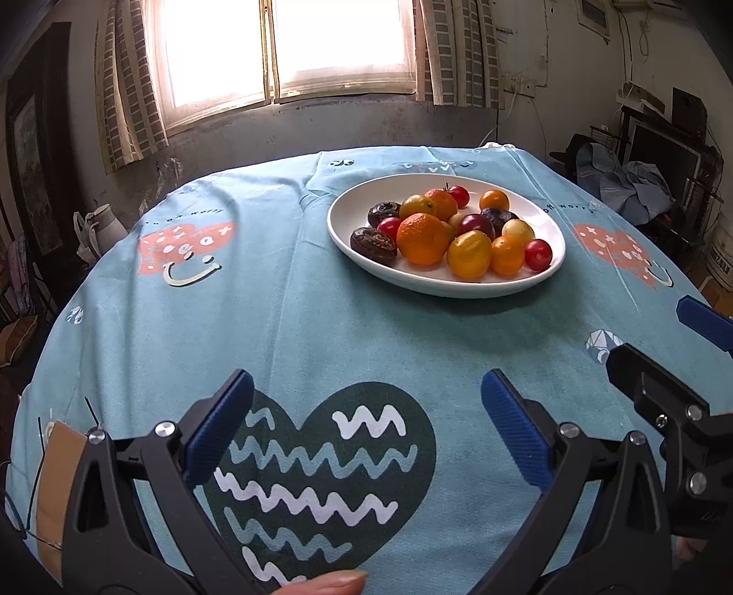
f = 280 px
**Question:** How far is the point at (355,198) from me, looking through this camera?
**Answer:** Approximately 33.3 centimetres

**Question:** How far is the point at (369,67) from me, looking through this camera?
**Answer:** Approximately 83.0 centimetres

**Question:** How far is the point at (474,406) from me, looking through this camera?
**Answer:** Approximately 15.6 centimetres

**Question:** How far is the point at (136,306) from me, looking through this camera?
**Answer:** Approximately 21.6 centimetres

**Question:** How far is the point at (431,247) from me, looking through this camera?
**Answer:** Approximately 22.9 centimetres

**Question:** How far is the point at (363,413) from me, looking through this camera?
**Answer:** Approximately 15.9 centimetres

